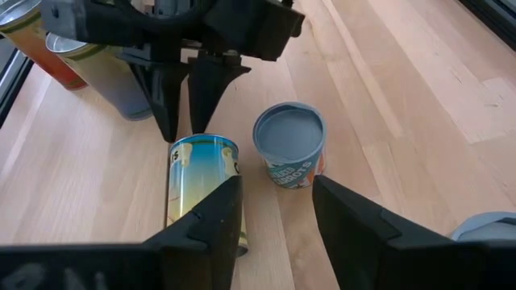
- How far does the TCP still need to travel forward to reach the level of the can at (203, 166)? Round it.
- approximately 10 centimeters
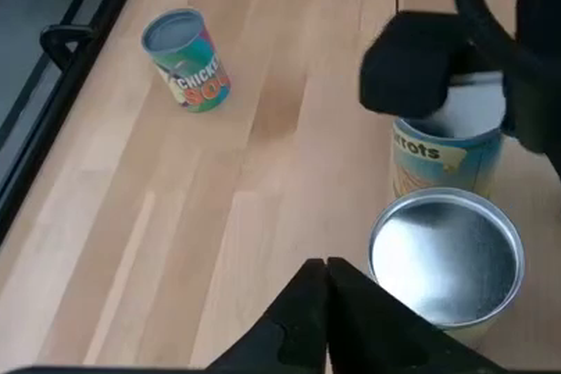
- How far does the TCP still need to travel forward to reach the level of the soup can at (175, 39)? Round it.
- approximately 37 centimeters
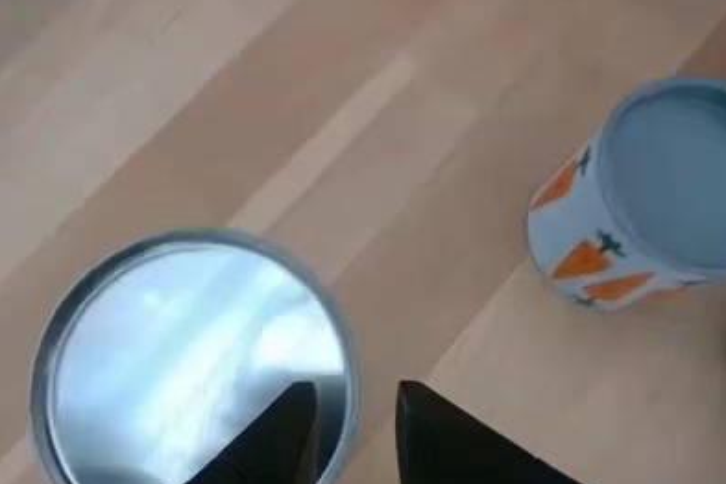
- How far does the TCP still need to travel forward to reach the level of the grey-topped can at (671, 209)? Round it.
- approximately 9 centimeters
